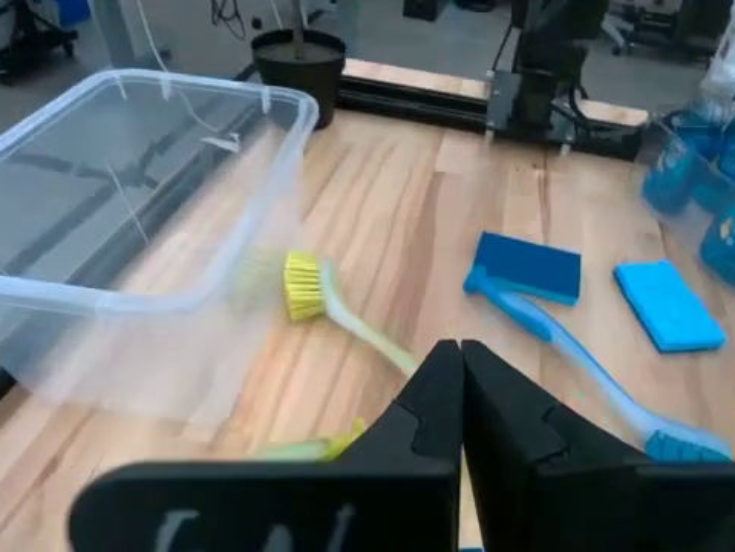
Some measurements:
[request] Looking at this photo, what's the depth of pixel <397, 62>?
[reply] The depth is 302.7 centimeters.
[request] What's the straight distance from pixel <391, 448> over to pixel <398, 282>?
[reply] ~41.3 centimeters
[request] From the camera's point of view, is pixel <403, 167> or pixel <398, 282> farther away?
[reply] Pixel <403, 167> lies farther out.
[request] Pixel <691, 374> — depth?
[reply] Roughly 40.1 centimeters from the viewpoint.
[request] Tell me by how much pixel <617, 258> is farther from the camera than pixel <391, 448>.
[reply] Approximately 44.8 centimeters.
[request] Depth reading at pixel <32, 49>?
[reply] 265.6 centimeters.
